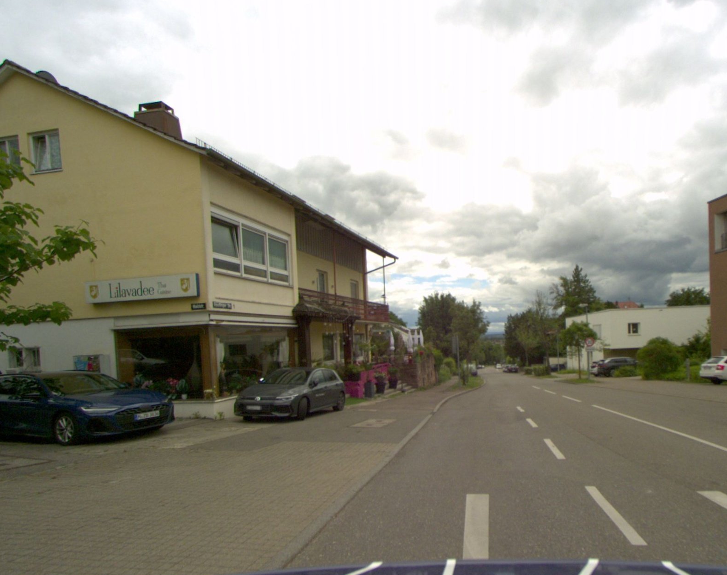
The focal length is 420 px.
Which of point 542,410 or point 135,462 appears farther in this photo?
point 542,410

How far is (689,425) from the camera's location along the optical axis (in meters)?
8.07

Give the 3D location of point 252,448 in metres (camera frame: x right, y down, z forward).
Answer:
(-2.09, 3.19, 8.53)

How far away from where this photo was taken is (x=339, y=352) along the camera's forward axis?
73.6 ft

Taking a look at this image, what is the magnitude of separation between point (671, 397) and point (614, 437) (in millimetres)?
10158

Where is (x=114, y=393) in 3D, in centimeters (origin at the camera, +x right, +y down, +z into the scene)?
(-555, 253, 1091)

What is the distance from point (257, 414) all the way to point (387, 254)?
574 inches

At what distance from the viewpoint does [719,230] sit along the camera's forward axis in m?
23.3

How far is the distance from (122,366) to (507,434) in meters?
11.0

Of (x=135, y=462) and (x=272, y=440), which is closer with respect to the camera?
(x=135, y=462)

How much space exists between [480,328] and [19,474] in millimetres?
25823

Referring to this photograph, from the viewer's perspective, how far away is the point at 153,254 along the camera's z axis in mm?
13022

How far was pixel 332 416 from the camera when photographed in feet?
44.0

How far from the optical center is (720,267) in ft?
75.1

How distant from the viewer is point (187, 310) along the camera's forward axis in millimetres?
12537

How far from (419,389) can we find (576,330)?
12314 mm

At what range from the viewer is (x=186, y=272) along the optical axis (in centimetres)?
1261

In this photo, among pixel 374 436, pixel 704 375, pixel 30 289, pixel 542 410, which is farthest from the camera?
pixel 704 375

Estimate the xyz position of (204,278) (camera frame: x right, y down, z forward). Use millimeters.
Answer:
(-3970, -136, 12363)

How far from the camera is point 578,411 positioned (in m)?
11.4

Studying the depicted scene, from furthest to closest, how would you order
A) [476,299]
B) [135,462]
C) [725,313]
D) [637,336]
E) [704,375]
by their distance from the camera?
[637,336] > [476,299] > [725,313] > [704,375] > [135,462]

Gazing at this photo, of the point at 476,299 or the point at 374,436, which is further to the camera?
the point at 476,299

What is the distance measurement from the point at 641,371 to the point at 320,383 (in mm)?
28914
